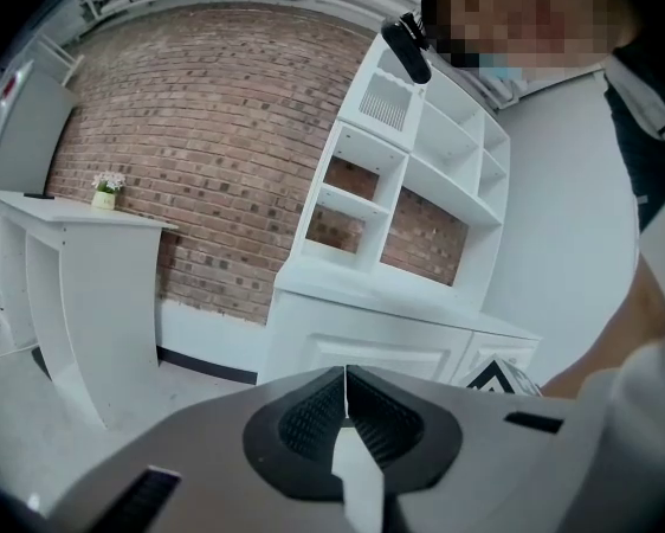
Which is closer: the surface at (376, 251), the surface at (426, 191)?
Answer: the surface at (376, 251)
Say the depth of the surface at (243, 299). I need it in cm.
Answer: 81.6 cm
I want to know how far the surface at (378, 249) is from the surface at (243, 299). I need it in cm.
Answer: 66.8 cm
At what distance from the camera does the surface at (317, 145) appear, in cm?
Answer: 78.9 cm
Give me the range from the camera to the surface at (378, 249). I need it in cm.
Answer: 61.0 cm
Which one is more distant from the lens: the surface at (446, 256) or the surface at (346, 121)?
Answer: the surface at (446, 256)
